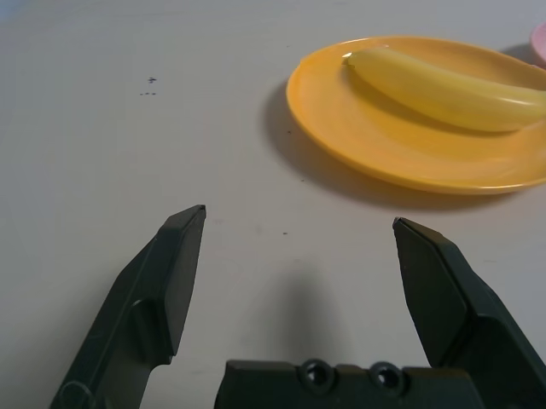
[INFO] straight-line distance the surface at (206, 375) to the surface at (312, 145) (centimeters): 14.5
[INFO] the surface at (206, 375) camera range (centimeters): 12.5
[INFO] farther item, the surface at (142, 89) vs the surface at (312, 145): surface at (142, 89)
